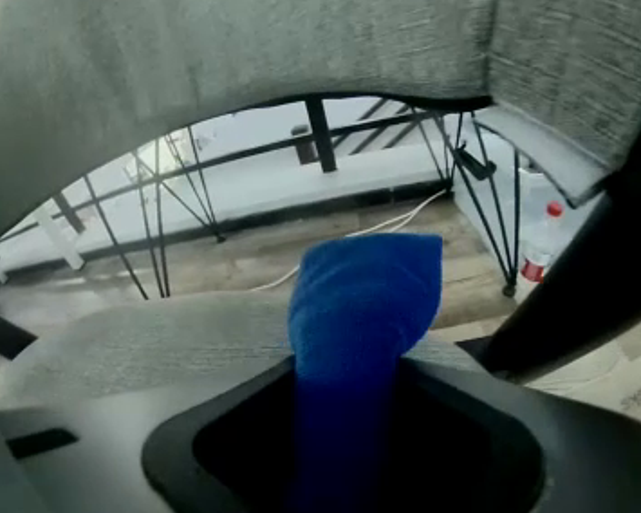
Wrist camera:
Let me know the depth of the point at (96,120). Approx. 0.179 m.
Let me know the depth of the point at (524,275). Approx. 0.518 m.
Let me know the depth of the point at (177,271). Approx. 0.966 m.
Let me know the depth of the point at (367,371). Approx. 0.087 m.
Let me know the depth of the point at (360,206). Approx. 0.947 m.
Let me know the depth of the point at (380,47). Approx. 0.097 m.
